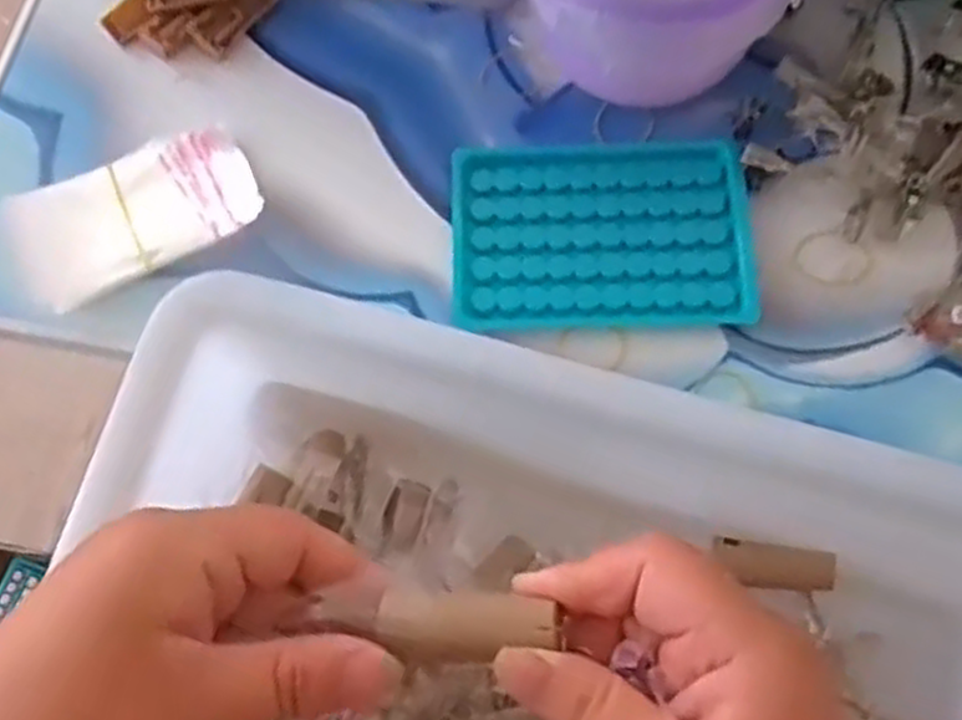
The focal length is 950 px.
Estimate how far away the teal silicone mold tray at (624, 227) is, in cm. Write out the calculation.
Opposite edges: (453, 242), (752, 234)
True size ≈ 13.7 cm
Size in pixels = sqrt((752 - 453)^2 + (242 - 234)^2) = 299 px
Depth = focal length * true size / size in pixels = 950 * 13.7 / 299 = 43.5 cm
